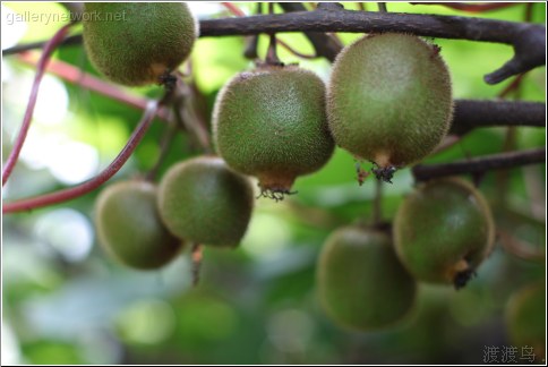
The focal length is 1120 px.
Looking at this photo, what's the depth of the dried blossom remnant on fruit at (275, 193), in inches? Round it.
Its depth is about 19 inches.
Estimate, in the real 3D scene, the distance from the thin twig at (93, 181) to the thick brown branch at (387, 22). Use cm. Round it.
That's roughly 14 centimeters.
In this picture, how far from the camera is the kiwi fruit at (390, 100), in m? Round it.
0.41 meters from the camera.
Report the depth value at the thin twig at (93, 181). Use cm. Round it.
Estimated at 47 centimeters.
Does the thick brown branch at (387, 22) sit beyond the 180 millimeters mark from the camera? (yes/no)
yes
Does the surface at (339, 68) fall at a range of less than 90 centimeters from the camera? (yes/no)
yes
